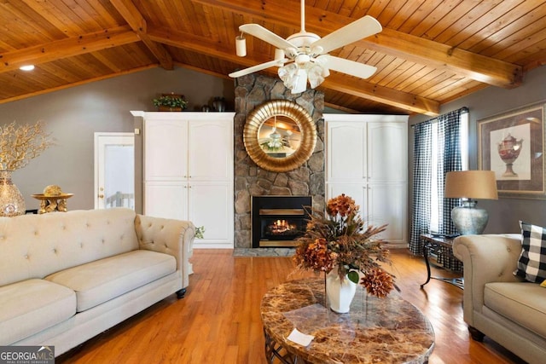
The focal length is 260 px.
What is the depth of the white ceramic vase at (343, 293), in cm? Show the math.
Endpoints: (336, 268), (336, 313)
Actual size ≈ 25.4 cm
Size in the image = 313 - 268 = 45 px
Distance from the camera = focal length * actual size / size in the image = 260 * 25.4 / 45 = 146.8 cm
